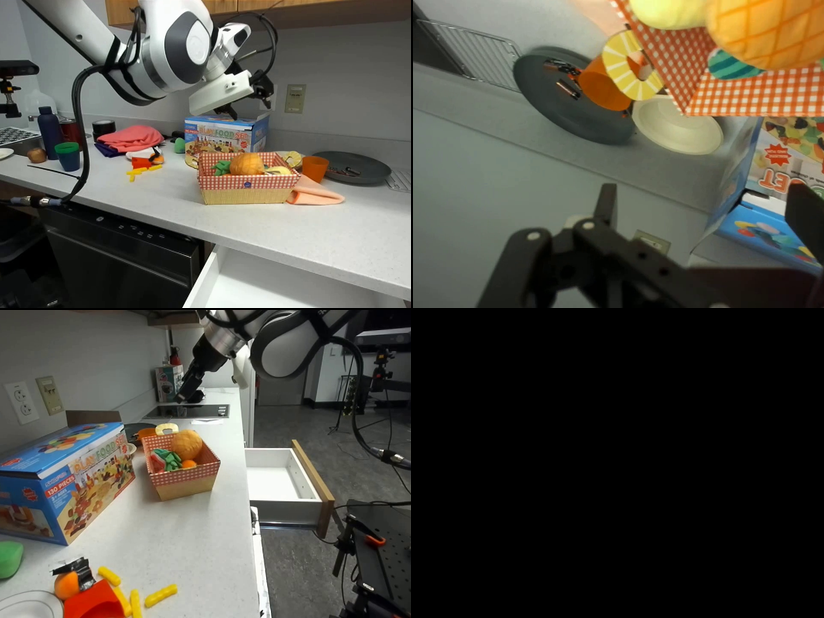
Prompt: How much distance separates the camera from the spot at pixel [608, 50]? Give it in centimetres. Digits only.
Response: 29.9

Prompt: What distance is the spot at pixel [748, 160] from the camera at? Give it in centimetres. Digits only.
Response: 34.4

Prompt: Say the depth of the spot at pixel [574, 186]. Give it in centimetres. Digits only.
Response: 66.4

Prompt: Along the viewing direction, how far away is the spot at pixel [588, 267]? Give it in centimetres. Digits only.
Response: 11.7

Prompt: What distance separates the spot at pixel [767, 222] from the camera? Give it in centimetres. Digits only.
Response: 35.2

